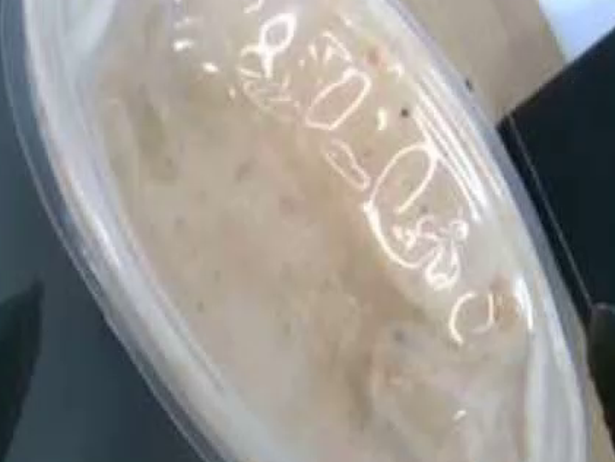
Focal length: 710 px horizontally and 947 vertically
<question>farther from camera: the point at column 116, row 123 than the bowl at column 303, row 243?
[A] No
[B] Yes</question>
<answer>A</answer>
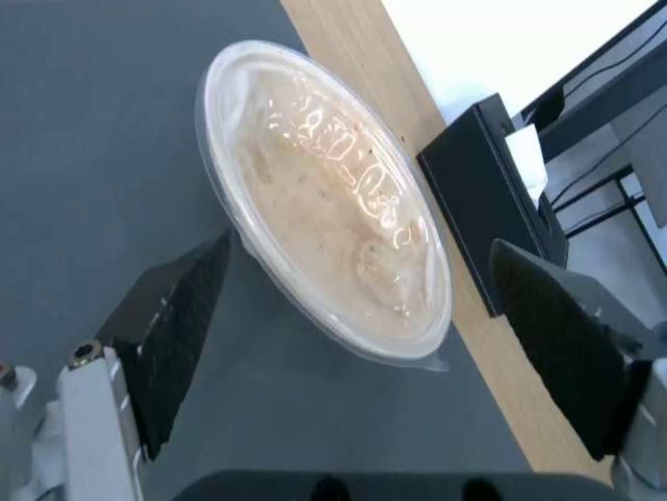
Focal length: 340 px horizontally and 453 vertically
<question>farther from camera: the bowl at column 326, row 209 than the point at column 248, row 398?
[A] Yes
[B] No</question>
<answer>A</answer>
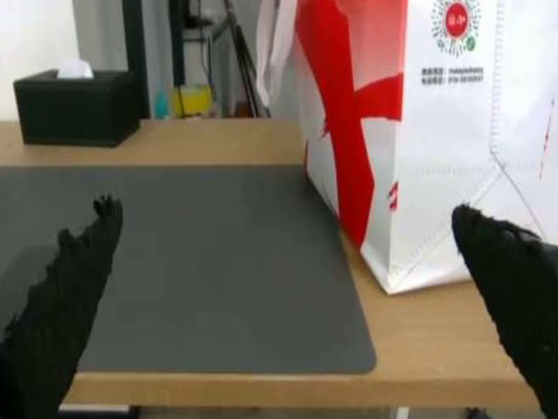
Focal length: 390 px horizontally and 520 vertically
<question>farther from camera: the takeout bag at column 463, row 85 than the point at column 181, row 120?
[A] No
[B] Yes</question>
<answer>A</answer>
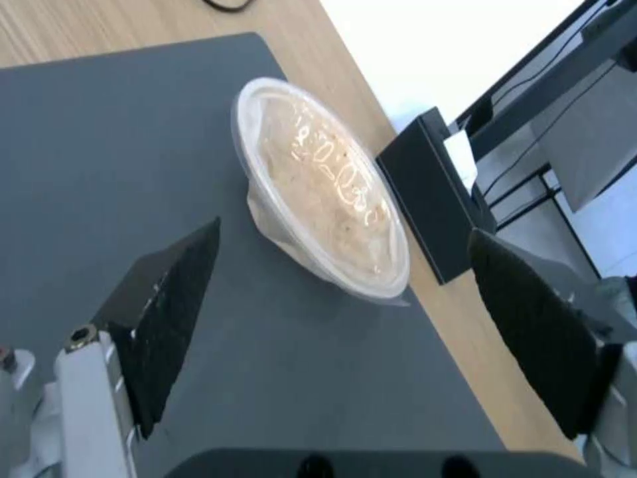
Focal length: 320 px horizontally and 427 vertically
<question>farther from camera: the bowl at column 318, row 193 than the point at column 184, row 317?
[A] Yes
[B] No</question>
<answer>A</answer>
